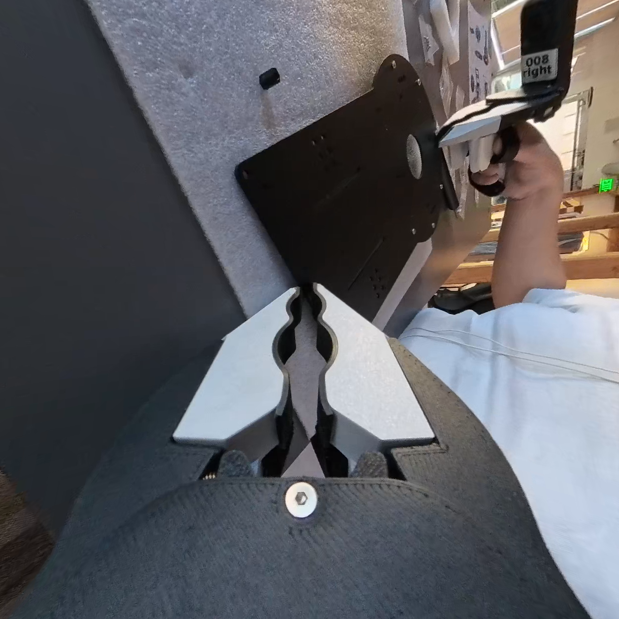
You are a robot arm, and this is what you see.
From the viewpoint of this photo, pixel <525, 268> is 40.0 cm away.
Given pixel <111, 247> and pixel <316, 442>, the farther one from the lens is pixel <316, 442>.
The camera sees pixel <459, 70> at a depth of 48.5 cm.
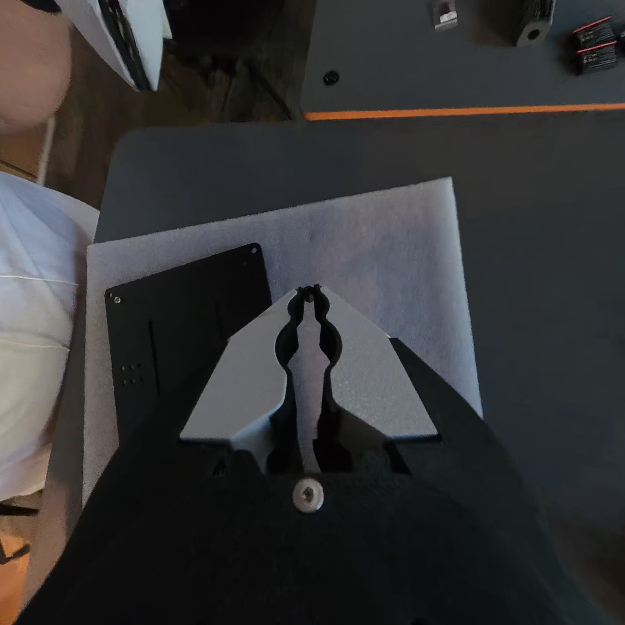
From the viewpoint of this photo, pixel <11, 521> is 147.2 cm away.
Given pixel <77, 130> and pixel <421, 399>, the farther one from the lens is pixel <77, 130>.
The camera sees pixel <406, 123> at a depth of 16.9 cm.
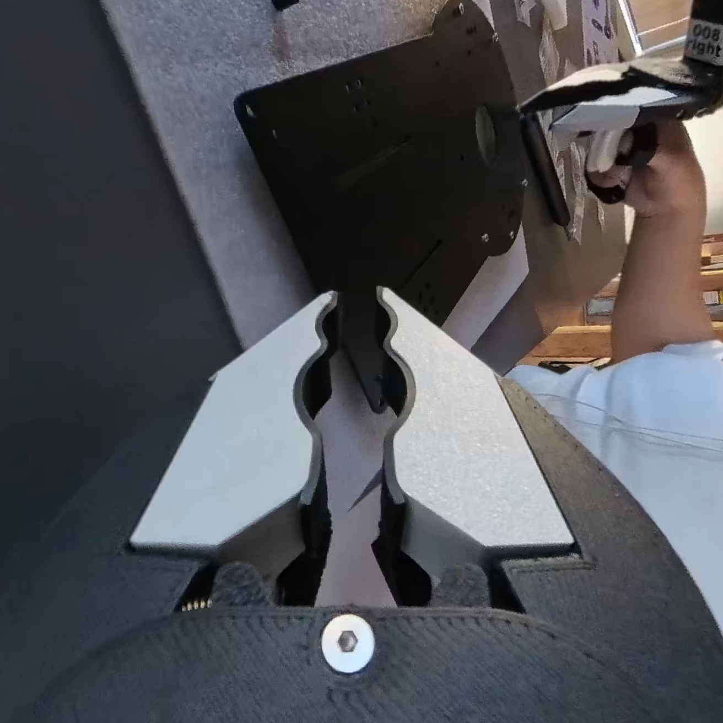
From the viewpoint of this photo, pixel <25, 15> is 9.5 cm away.
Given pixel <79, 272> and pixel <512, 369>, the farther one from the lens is pixel <512, 369>.
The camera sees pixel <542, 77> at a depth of 43.9 cm.
